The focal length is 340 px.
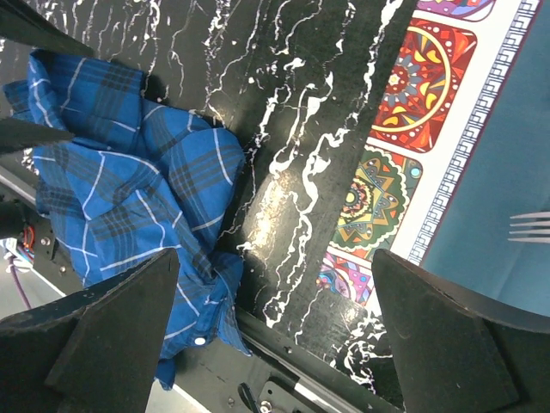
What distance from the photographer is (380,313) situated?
1.127 ft

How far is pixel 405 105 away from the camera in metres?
0.309

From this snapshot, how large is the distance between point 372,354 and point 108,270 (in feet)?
1.081

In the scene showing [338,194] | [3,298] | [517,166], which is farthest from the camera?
[3,298]

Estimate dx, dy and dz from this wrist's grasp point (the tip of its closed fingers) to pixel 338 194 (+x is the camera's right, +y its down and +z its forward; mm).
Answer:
(63, -35, 197)

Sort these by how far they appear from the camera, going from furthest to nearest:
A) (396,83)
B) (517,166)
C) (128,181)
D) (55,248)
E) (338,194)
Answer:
(55,248)
(128,181)
(338,194)
(396,83)
(517,166)

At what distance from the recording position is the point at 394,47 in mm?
309

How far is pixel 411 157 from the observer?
31.3 centimetres

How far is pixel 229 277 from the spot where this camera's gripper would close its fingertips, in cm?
25.0

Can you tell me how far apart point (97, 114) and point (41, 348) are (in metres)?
0.411

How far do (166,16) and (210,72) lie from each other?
0.099 metres

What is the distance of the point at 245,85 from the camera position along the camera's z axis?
378mm

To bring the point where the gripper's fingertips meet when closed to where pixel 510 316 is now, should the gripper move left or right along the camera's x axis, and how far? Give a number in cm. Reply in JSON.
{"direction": "right", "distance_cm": 5.4}

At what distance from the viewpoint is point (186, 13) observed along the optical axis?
40.0 cm

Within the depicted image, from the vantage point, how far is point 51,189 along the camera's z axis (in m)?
0.472

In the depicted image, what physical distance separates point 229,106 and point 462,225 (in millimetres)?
275

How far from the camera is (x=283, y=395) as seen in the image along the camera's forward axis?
0.395m

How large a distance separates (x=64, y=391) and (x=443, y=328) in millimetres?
89

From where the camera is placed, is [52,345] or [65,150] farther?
[65,150]

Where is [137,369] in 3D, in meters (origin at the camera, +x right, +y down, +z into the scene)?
(-0.044, 0.050, 0.105)

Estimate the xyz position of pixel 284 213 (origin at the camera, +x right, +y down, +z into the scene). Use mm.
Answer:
(6, 4, 375)

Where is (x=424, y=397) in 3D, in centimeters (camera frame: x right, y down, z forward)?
(4.3, 5.5, 9.8)

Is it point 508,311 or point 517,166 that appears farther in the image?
point 517,166

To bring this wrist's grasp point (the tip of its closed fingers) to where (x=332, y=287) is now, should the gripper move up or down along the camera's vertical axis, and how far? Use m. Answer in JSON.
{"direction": "down", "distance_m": 0.063}

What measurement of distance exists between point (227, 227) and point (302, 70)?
197 mm

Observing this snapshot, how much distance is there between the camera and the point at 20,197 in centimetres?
57.8
